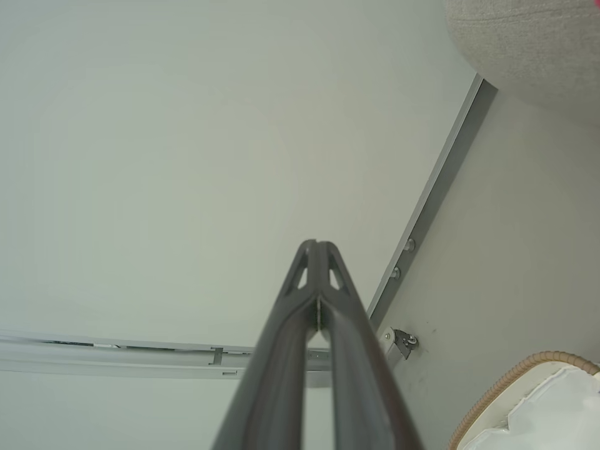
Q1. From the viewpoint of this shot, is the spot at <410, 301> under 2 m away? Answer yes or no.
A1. yes

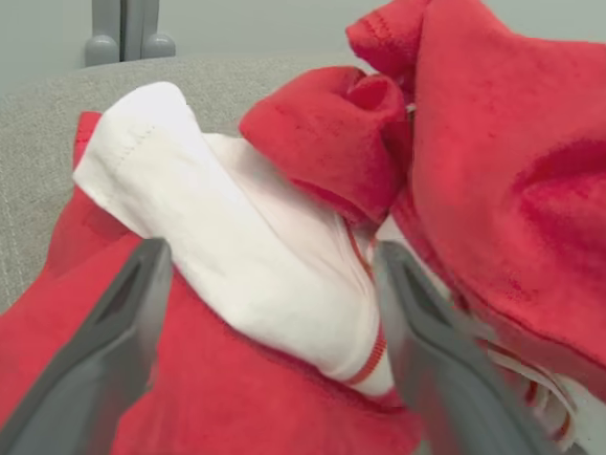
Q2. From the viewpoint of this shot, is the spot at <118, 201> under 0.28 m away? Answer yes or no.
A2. yes

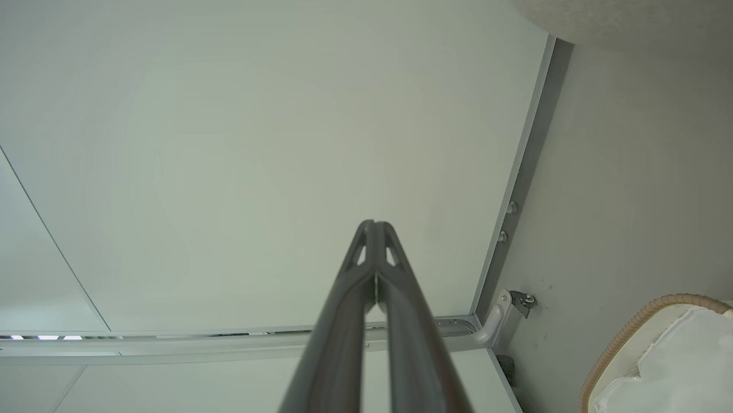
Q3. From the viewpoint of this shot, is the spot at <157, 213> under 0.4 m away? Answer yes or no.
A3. no

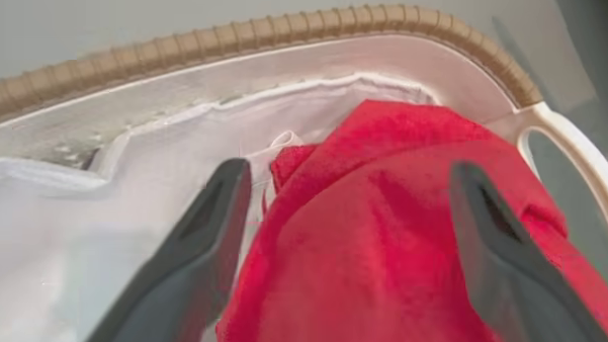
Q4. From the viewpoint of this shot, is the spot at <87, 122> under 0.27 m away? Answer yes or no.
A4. yes

